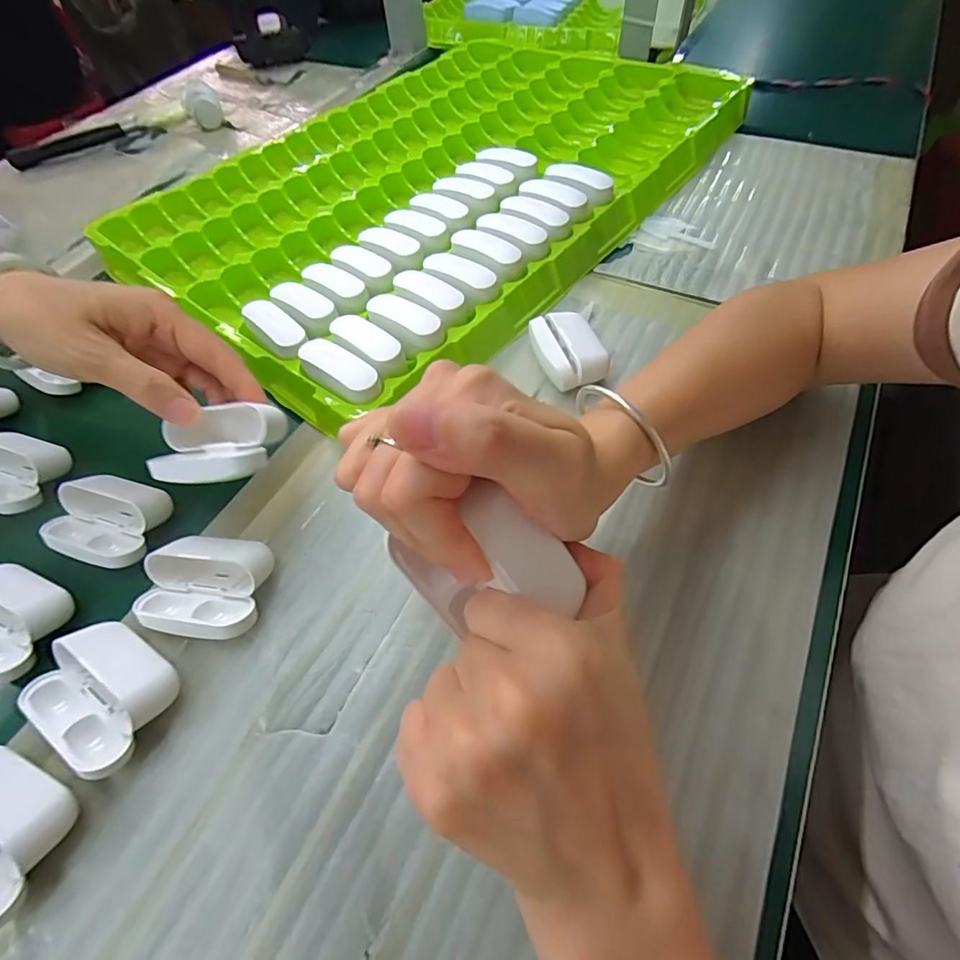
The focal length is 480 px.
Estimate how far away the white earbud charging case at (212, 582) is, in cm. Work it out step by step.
Edges: (144, 569), (274, 569)
Real size ~ 7.0 cm
Apparent size = 274 - 144 = 130 px
Depth = focal length * real size / apparent size = 480 * 7.0 / 130 = 25.8 cm
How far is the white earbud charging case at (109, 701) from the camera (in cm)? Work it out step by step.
Edges: (141, 637), (52, 748)
Real size ~ 6.9 cm
Apparent size = sqrt((141 - 52)**2 + (748 - 637)**2) = 142 px
Depth = focal length * real size / apparent size = 480 * 6.9 / 142 = 23.3 cm
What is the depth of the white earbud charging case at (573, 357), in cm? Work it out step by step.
Edges: (549, 312), (586, 385)
Real size ~ 5.8 cm
Apparent size = sqrt((586 - 549)**2 + (385 - 312)**2) = 82 px
Depth = focal length * real size / apparent size = 480 * 5.8 / 82 = 34.0 cm
